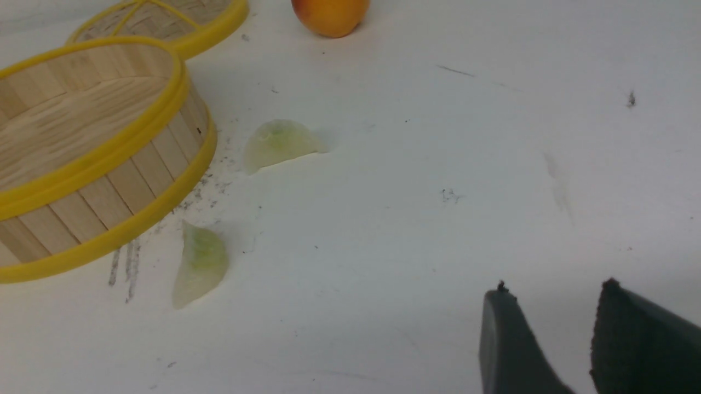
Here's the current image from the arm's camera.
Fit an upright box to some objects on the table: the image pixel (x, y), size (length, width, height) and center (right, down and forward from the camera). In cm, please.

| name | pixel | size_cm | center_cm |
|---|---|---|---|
| pale green vegetable slice | [205, 263] | [4.4, 3.1, 1.9] | [-9.0, 4.1, 30.2] |

